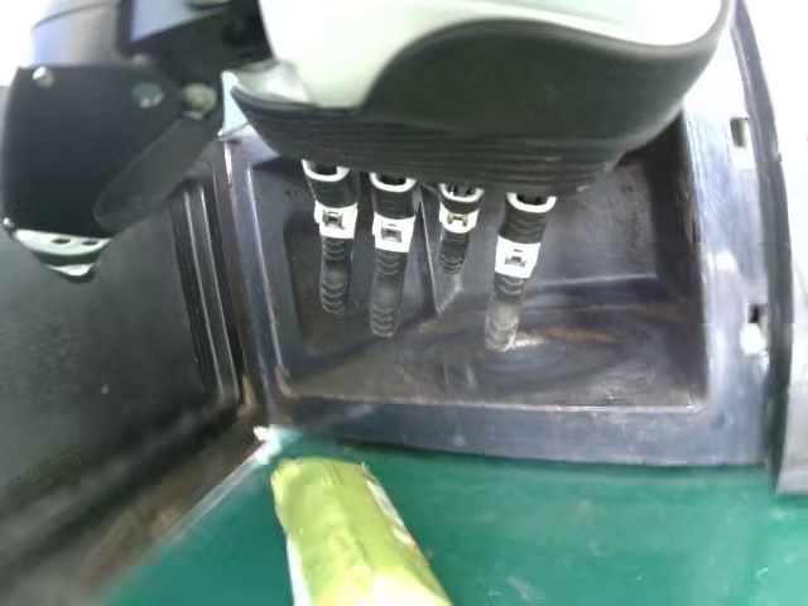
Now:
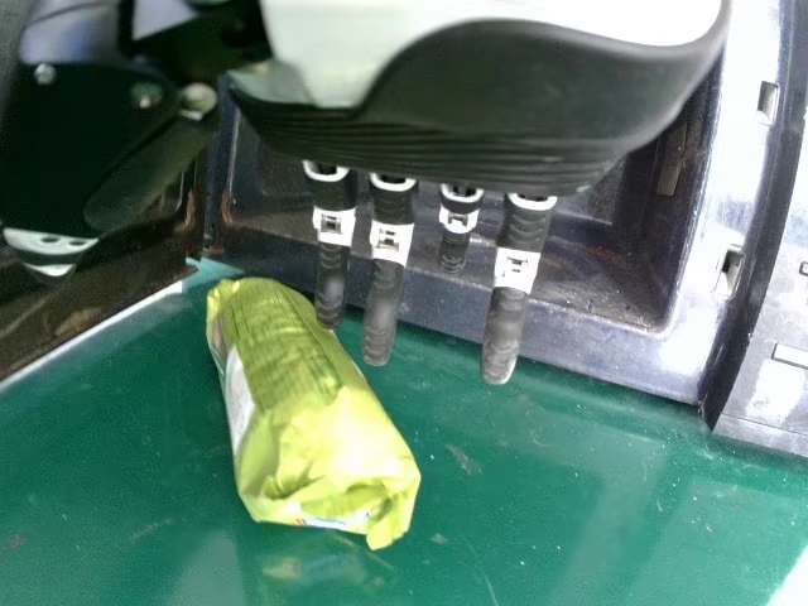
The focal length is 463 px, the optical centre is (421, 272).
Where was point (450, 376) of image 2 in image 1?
[512, 499]
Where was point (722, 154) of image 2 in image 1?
[715, 209]
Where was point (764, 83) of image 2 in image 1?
[734, 120]
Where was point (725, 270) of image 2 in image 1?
[755, 322]
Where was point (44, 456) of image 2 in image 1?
out of view
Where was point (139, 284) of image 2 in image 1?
[216, 472]
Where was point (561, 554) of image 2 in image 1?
out of view
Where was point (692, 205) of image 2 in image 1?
[701, 269]
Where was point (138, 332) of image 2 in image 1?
[223, 516]
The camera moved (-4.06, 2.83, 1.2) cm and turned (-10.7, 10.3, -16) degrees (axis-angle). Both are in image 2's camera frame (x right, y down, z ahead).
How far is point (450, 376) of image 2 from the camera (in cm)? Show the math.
Match in image 1: (512, 499)
Lens distortion: too large to triangulate
Depth by eye ≈ 25.4 cm
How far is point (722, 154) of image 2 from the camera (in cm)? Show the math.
Match in image 1: (715, 209)
Lens distortion: too large to triangulate
Depth by eye ≈ 20.5 cm
